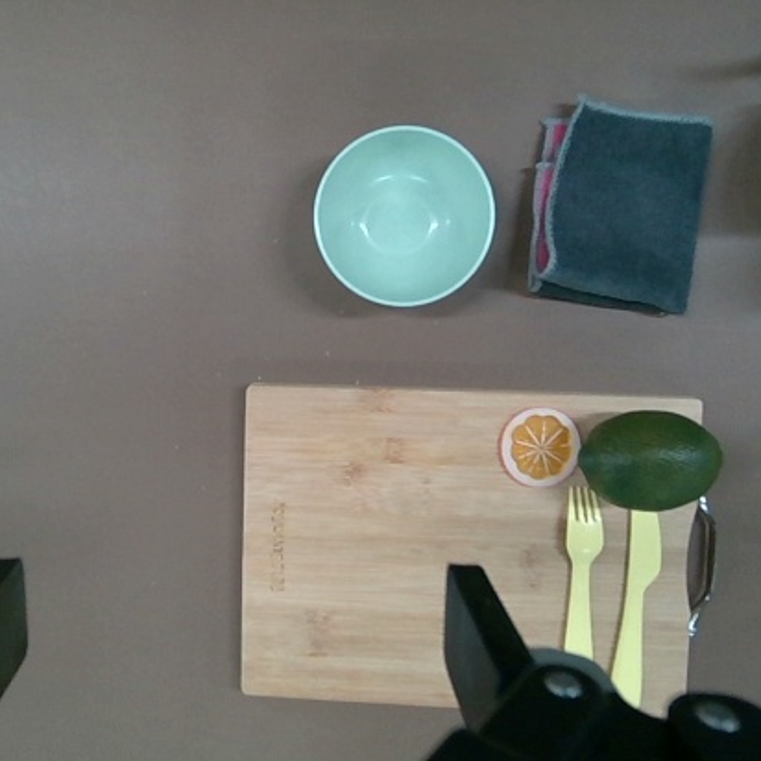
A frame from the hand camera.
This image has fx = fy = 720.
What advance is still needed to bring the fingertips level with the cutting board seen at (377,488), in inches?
13.8 in.
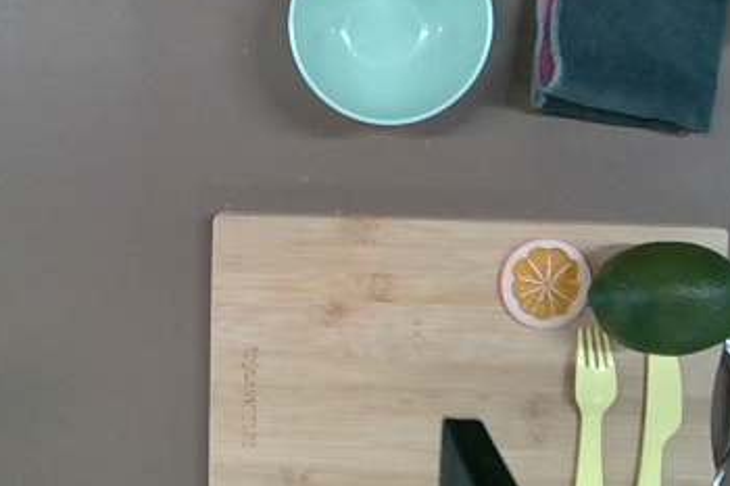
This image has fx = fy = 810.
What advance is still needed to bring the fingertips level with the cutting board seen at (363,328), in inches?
13.8 in.
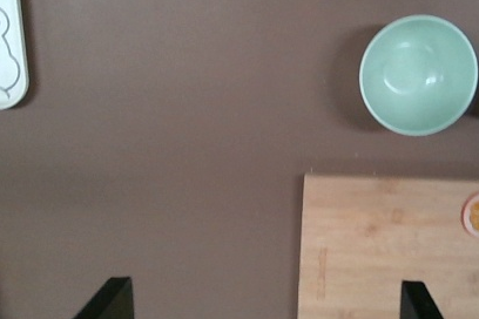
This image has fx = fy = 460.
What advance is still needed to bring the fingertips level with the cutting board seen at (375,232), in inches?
14.0 in.
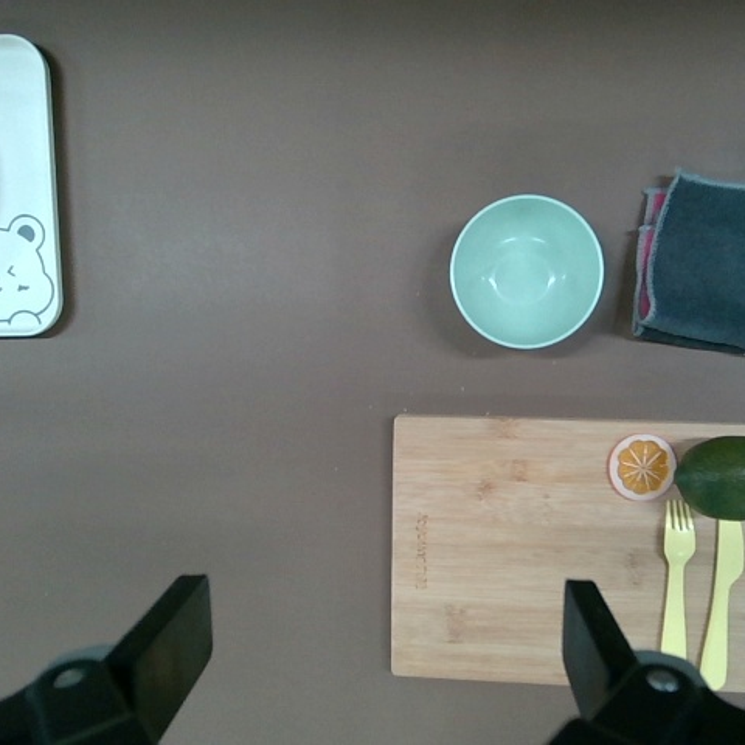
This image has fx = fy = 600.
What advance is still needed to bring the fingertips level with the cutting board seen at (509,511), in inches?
13.8 in.
